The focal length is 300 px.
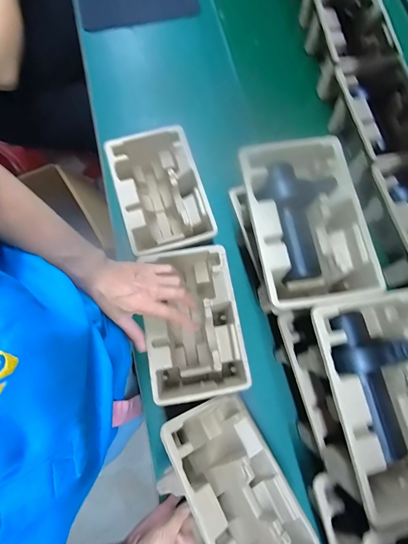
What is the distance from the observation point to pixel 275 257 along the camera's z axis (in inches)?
14.65

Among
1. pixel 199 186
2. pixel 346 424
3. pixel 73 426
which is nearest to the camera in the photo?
pixel 73 426

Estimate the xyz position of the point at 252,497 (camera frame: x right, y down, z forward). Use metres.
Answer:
(0.069, 0.320, 0.424)

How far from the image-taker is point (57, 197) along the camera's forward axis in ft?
3.640

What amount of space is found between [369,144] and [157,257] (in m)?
0.438

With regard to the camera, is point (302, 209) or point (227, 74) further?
point (227, 74)

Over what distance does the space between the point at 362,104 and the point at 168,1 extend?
2.187 feet

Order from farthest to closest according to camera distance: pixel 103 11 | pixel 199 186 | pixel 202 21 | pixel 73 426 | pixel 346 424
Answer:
pixel 103 11, pixel 202 21, pixel 199 186, pixel 346 424, pixel 73 426

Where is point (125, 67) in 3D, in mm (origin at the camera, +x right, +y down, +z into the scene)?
(-205, -538, 789)

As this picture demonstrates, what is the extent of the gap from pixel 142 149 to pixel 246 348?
43.8 centimetres

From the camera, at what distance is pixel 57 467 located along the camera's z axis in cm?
19.1

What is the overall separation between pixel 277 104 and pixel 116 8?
57.4 centimetres

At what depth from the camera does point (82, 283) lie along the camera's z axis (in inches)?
14.78

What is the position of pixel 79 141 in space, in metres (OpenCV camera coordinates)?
(-0.421, -0.442, 1.011)

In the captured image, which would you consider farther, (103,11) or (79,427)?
(103,11)

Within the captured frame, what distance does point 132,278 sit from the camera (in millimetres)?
407

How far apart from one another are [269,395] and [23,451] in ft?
1.551

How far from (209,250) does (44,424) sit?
34.5 centimetres

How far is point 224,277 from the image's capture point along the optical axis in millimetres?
484

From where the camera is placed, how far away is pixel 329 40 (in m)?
0.612

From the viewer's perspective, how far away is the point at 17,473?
16.9cm

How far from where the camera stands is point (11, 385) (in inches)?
6.71

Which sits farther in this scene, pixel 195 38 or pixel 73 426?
pixel 195 38
